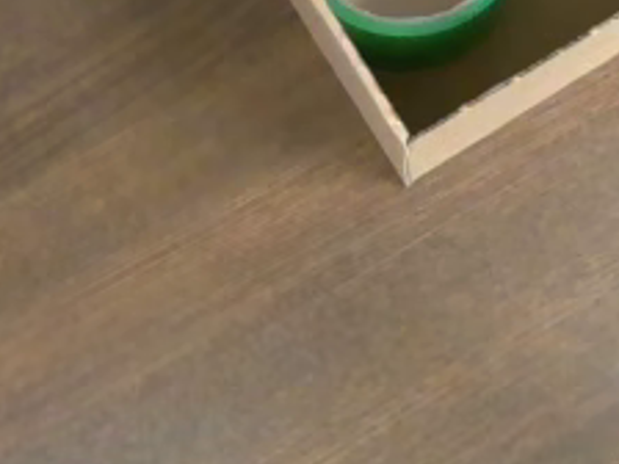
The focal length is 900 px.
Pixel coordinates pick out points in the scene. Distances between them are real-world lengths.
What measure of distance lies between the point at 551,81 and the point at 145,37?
17.6 cm

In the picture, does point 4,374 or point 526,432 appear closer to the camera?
point 526,432

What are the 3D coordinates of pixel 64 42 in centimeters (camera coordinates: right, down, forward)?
(-10.5, -8.3, 39.9)

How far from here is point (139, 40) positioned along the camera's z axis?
15.55 inches

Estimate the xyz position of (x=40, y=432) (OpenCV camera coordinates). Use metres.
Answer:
(-0.110, 0.082, 0.390)

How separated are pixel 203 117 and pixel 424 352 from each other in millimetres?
137

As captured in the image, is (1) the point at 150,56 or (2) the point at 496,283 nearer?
(2) the point at 496,283

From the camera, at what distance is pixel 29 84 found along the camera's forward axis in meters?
0.40

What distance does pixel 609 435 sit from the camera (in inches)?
14.20

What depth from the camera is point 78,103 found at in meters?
0.40

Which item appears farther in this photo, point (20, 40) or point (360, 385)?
point (20, 40)

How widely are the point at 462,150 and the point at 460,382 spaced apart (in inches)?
3.80

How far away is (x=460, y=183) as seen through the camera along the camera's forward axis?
374mm

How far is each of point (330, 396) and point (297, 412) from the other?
15mm

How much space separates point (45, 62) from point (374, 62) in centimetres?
14.5

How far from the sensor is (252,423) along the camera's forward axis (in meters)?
0.38

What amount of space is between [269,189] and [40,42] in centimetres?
12.0

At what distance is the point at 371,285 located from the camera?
14.81 inches

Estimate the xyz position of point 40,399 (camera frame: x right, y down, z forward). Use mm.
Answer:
(-110, 69, 391)

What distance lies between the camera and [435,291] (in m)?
0.37

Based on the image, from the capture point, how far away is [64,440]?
388 mm
